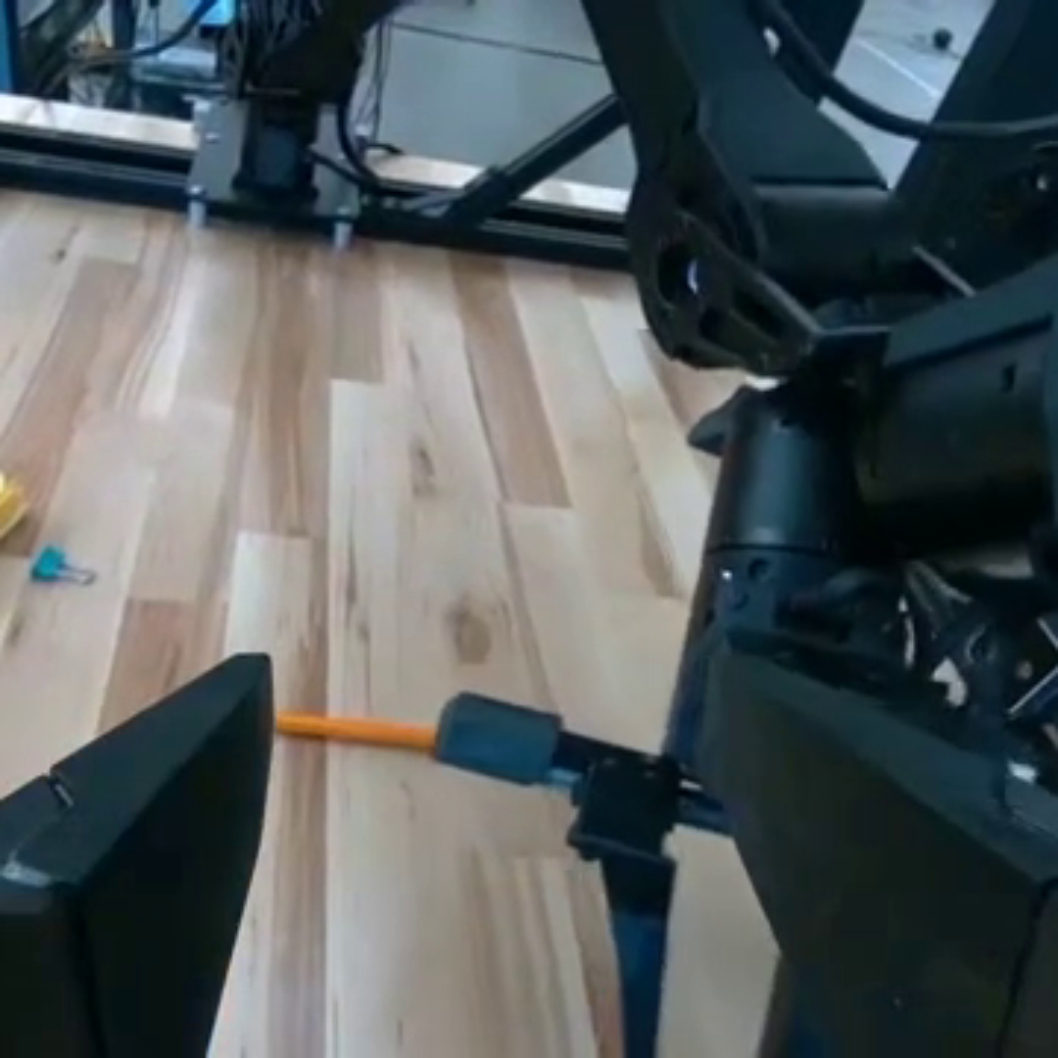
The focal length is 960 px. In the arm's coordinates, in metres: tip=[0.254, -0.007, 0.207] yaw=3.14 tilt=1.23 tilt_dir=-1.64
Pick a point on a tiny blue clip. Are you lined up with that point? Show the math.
Tiny blue clip: pixel (63, 565)
Spot straight below the gripper: below the image
Gap right in the image ~ -0.134 m
Gap up in the image ~ 0.246 m
Image right, in the arm's axes = (cos(yaw), sin(yaw)) = (cos(3.14), sin(3.14)) = (-1.000, 0.002)
Image up, in the arm's axes = (-sin(yaw), cos(yaw)) = (-0.002, -1.000)
Move = gap right * image right + gap up * image up = -0.134 * (-1.000, 0.002) + 0.246 * (-0.002, -1.000) = (0.134, -0.246) m
New position = tip + move = (0.254, -0.007) + (0.134, -0.246) = (0.388, -0.253) m
Length of the move = sqrt(0.134**2 + (-0.246)**2) = 0.280 m
Lined up (within 0.02 m)? 0.280 >= 0.02, so no
